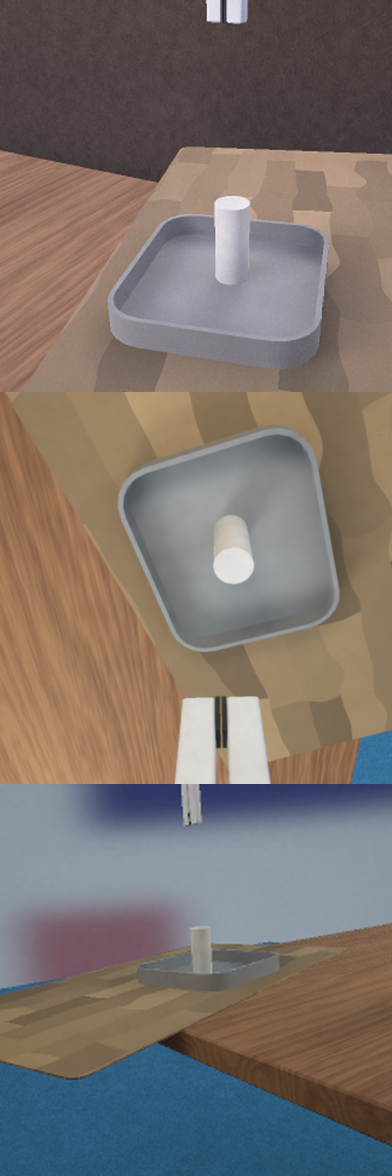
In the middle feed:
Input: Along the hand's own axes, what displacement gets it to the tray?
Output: 50 millimetres right, 3 millimetres up and 219 millimetres forward in the gripper frame.
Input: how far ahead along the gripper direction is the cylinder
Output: 147 millimetres forward.
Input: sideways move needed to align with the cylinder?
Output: From here, 11 millimetres right.
